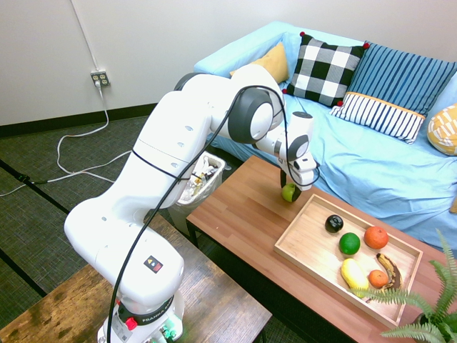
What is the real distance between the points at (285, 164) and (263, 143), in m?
0.202
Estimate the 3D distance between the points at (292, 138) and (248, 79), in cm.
32.5
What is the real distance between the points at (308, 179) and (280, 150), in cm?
17.0
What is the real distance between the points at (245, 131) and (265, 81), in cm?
14.8
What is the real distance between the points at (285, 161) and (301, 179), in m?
0.129
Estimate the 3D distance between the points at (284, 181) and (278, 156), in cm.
26.1
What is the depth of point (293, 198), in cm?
107.5
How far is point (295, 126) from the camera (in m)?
0.885
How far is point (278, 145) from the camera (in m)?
0.877
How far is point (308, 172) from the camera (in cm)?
96.2
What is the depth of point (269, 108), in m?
0.507
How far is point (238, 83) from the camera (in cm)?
53.3
